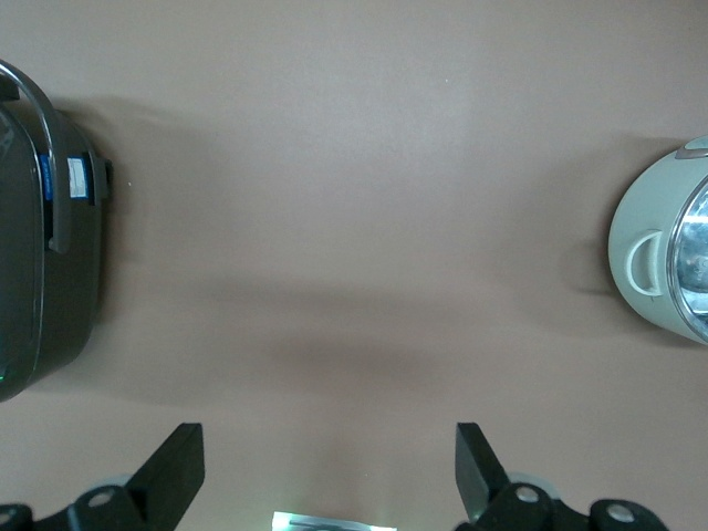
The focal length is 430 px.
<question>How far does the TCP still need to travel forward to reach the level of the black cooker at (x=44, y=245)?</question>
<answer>289 millimeters.</answer>
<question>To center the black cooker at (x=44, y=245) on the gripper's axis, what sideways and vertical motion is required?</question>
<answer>319 millimeters to the left, then 64 millimeters up.</answer>
